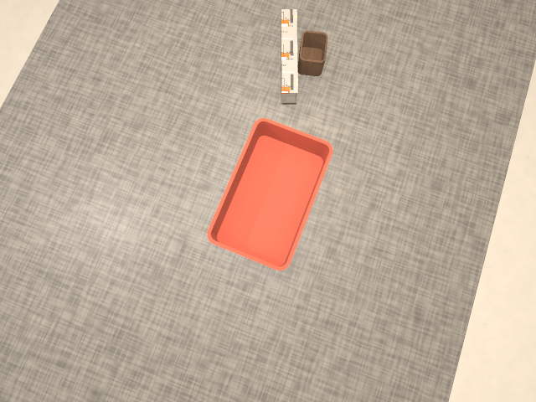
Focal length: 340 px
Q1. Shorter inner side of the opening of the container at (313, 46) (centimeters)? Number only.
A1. 4.8

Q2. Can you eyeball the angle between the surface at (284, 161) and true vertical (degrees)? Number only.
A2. 90

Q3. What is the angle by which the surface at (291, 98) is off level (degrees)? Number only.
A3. 90

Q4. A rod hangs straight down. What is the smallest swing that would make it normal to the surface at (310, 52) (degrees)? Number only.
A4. 1

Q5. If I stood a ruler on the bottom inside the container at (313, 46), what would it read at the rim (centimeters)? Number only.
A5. 5.0

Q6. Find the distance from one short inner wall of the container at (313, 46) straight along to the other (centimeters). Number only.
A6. 6.4

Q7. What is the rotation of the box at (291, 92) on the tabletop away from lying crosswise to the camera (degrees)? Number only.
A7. 90

